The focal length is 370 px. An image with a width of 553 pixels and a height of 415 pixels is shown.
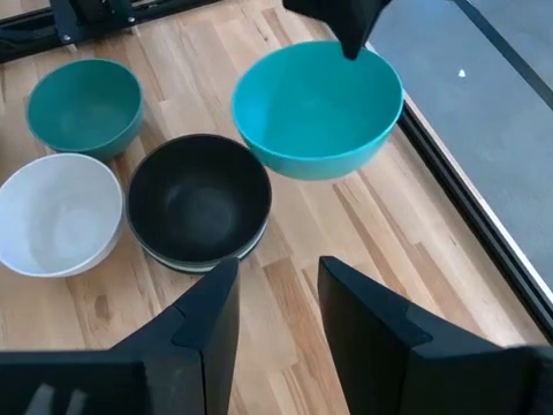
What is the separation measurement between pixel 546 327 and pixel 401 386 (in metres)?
0.514

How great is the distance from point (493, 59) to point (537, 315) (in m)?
1.792

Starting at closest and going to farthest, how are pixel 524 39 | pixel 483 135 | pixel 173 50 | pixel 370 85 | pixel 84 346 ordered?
pixel 370 85, pixel 84 346, pixel 173 50, pixel 483 135, pixel 524 39

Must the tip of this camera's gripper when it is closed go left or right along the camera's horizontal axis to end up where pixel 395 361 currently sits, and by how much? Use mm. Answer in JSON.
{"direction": "right", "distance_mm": 18}

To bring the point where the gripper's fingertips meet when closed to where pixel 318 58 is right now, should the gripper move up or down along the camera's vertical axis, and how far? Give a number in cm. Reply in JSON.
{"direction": "up", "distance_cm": 16.6}

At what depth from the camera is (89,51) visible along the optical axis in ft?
1.972

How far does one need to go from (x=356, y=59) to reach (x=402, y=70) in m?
1.610

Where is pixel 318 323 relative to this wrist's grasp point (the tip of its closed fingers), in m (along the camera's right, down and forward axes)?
(0.048, 0.120, 0.346)

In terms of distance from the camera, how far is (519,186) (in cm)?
158.9

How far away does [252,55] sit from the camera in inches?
24.42

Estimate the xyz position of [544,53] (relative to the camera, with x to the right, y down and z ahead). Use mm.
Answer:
(1292, -746, 1920)

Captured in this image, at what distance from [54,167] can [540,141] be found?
1894mm

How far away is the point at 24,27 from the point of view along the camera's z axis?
23.43 inches

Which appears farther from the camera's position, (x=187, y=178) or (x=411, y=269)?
(x=411, y=269)

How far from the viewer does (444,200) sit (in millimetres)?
536

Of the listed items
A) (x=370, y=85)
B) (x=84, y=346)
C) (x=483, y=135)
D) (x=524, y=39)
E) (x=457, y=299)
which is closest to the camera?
(x=370, y=85)

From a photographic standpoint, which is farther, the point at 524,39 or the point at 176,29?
the point at 524,39

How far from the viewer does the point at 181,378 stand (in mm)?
45

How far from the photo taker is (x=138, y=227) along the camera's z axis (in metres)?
0.391

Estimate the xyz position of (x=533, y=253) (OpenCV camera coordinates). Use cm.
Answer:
(95.3, 17.0, 146.8)

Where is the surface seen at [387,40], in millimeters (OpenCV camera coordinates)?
(540, -817, 1890)

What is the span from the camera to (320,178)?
0.329 meters

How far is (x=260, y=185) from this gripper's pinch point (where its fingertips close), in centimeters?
31.5

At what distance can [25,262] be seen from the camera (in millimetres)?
397

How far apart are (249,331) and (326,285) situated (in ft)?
1.221

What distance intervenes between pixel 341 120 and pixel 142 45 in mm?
421
